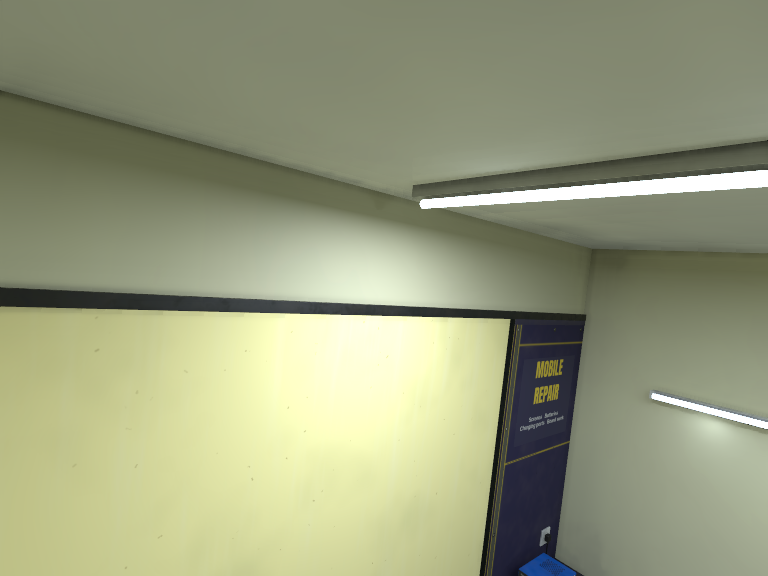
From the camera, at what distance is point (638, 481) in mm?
2109

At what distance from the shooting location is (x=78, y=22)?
1.673 feet

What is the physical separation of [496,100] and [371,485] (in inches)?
50.74

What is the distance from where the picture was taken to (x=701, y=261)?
1.97 metres

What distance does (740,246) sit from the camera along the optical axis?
1688 millimetres

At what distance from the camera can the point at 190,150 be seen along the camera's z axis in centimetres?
100.3

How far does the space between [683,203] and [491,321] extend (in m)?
0.86

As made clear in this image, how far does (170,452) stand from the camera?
3.376ft

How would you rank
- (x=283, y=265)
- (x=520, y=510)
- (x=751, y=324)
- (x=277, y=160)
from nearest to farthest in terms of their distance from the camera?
(x=277, y=160) → (x=283, y=265) → (x=751, y=324) → (x=520, y=510)

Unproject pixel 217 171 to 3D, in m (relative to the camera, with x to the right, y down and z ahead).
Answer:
(-0.409, -0.286, 1.046)

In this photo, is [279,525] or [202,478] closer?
[202,478]

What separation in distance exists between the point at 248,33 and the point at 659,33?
0.43 metres

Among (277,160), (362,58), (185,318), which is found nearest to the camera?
(362,58)

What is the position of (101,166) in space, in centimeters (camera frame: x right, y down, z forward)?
(-59.4, -25.5, 89.6)

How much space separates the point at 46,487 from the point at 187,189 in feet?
2.29

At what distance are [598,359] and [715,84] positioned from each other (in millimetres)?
2052

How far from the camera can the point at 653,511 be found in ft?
6.73

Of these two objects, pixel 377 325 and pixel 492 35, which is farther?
pixel 377 325

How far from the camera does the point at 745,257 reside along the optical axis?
184.8 cm

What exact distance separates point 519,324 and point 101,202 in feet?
5.36

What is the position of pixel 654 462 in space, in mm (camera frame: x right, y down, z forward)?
(1309, 844, 2062)

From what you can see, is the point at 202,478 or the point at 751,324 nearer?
the point at 202,478

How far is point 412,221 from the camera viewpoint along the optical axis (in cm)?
147.6
